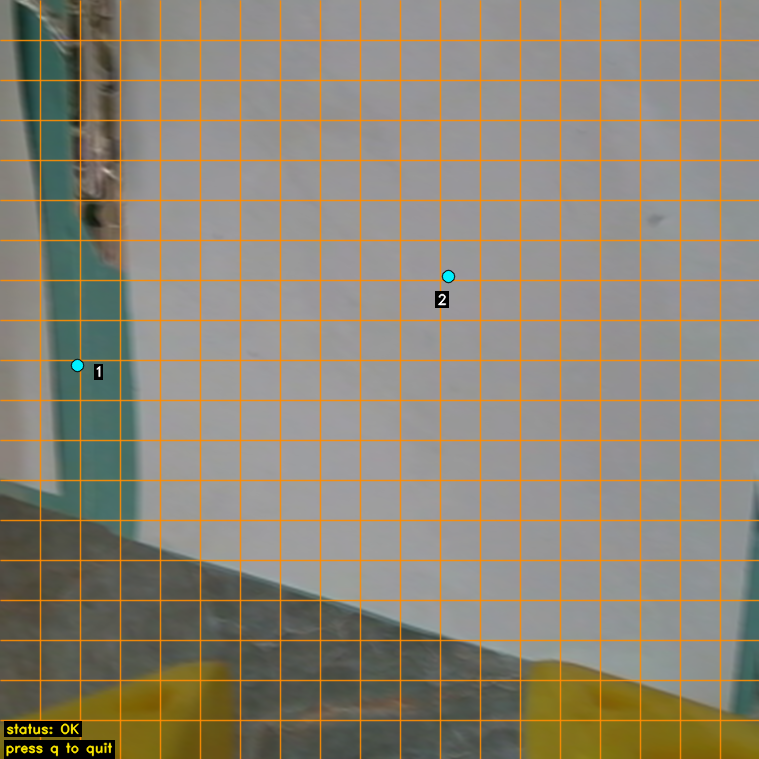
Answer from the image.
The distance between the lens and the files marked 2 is 0.209 m.
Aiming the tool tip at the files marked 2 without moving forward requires 0.019 m right and 0.013 m up.
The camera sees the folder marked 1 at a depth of 0.313 m.
